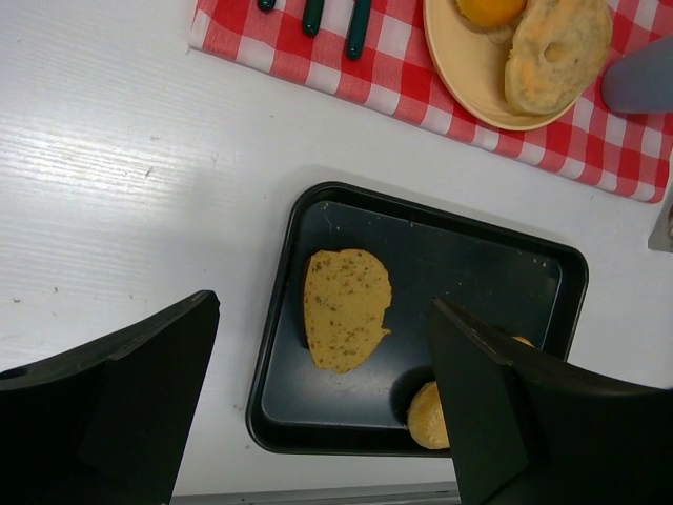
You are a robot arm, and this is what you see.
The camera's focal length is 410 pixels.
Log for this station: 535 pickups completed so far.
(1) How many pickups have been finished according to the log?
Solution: 535 pickups
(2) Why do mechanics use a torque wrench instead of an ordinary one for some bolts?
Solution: It lets them tighten a bolt to a specific torque, so it is neither too loose nor too tight.
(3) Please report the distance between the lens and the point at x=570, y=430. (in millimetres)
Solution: about 60 mm
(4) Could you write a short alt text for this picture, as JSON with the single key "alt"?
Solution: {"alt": "Robot gripper above a dark tray holding bread-like pieces, near a checked cloth with a plate of food"}
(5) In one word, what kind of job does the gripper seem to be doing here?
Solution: Picking
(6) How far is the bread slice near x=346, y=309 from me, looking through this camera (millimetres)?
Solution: about 358 mm
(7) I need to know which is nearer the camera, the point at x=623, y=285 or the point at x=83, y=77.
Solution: the point at x=83, y=77
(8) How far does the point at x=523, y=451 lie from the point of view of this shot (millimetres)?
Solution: about 74 mm
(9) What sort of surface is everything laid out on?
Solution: A white tabletop
